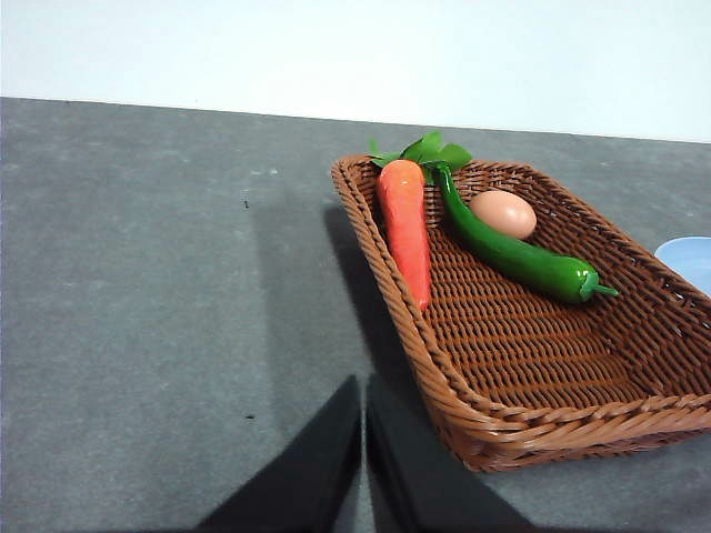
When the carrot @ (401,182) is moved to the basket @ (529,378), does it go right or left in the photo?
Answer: Right.
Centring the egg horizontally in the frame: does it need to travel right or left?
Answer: Left.
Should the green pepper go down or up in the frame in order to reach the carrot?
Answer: Up.
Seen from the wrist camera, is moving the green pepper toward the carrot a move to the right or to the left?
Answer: Left.
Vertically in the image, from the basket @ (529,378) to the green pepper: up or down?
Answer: Up.
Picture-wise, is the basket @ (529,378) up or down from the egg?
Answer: Down.
